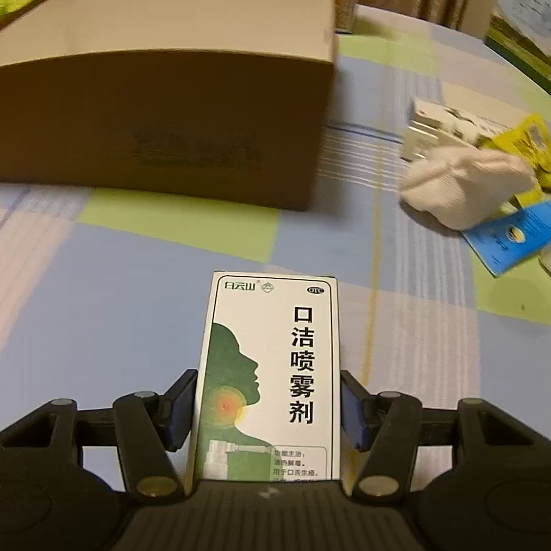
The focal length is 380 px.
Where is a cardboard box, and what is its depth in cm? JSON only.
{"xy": [267, 388], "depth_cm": 12.5}
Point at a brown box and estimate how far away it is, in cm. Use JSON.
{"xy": [191, 83], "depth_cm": 18.8}
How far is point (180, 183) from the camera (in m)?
0.26
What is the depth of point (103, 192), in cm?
27.0
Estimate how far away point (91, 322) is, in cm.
21.2
